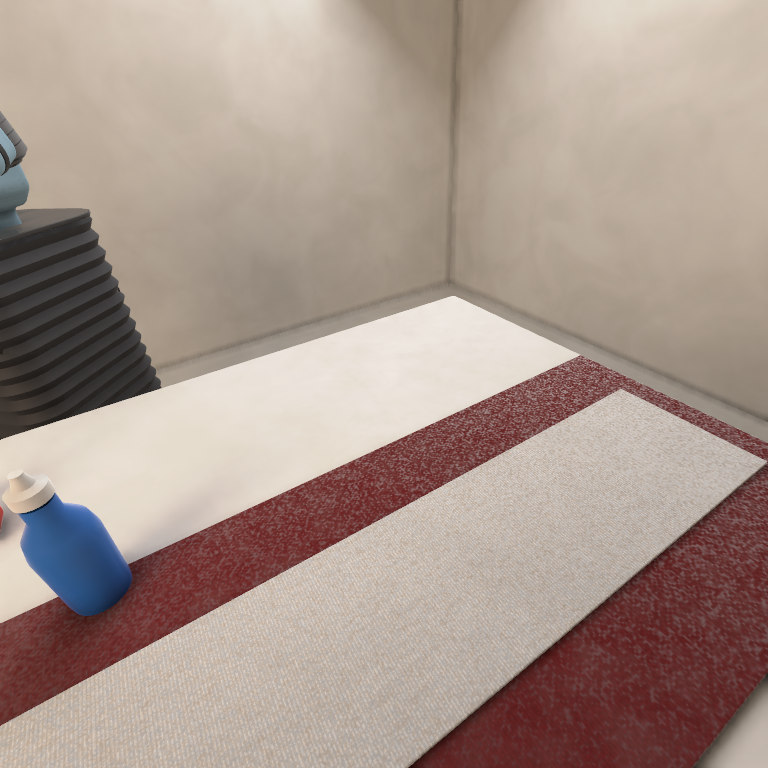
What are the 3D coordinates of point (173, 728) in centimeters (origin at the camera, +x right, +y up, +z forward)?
(-18.4, -30.1, 37.2)

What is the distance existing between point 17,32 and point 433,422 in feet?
7.16

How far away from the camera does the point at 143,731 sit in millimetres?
372

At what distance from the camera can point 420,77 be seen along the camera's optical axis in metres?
2.45

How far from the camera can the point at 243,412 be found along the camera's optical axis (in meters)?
0.77

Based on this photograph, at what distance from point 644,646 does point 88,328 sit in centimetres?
129.9

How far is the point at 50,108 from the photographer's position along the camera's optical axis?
1725 mm

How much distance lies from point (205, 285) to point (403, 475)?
2.12 metres

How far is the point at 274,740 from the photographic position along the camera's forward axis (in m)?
0.36

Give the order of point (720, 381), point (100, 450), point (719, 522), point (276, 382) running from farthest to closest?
point (720, 381)
point (276, 382)
point (100, 450)
point (719, 522)

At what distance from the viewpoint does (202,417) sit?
0.77 m

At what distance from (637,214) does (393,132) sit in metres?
1.43

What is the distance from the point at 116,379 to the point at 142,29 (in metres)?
1.58

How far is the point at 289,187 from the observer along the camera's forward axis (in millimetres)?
2347

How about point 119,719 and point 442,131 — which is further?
point 442,131

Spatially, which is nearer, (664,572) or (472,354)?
(664,572)

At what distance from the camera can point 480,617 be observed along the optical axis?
43.6 cm

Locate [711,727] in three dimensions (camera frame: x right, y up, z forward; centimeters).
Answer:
(27.4, -28.7, 35.6)

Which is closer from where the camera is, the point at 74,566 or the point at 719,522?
the point at 74,566

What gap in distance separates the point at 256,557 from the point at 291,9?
2.47m

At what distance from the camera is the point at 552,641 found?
0.41 metres

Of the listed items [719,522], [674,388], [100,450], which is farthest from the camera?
[674,388]

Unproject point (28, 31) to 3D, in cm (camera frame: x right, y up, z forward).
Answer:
(-133.9, 132.8, 160.2)
